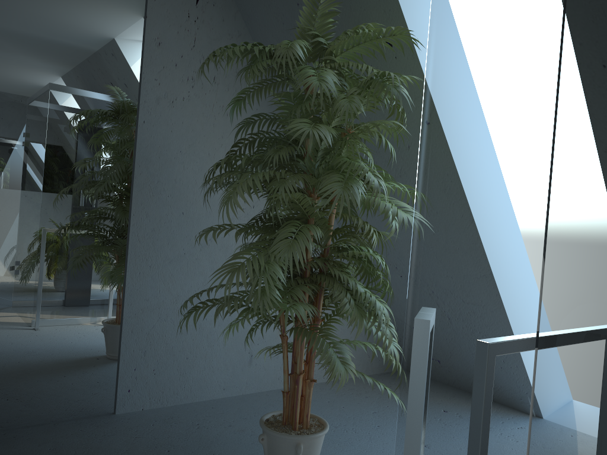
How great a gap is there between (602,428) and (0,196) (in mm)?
2566

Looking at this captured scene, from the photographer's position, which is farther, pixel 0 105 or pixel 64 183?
pixel 64 183

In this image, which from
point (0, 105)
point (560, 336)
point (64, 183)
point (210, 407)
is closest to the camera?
point (560, 336)

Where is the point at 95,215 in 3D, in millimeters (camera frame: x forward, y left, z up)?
(2651, 1051, 58)

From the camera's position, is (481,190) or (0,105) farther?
(0,105)

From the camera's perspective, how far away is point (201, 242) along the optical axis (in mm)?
2998

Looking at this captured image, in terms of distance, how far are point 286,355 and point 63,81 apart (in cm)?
168

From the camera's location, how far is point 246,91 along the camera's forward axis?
7.29 ft

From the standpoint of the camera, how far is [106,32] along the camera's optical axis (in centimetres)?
264

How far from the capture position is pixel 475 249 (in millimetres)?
461

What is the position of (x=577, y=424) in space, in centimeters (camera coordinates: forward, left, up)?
(43, -23, -16)

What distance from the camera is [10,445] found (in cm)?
230

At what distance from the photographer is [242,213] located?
3.15m

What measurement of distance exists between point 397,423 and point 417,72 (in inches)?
85.7

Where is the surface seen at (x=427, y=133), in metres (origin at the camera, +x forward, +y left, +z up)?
(0.48, -0.11, 0.09)

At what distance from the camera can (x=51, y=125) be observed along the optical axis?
2507mm

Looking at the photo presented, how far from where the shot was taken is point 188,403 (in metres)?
2.99

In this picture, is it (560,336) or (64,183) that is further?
(64,183)

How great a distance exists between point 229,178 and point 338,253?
20.8 inches

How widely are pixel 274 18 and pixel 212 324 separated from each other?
1769mm

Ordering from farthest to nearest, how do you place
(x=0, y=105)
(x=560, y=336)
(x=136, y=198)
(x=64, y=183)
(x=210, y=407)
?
(x=210, y=407)
(x=136, y=198)
(x=64, y=183)
(x=0, y=105)
(x=560, y=336)

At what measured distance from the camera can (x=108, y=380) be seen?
108 inches

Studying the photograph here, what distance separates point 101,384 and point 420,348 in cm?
264
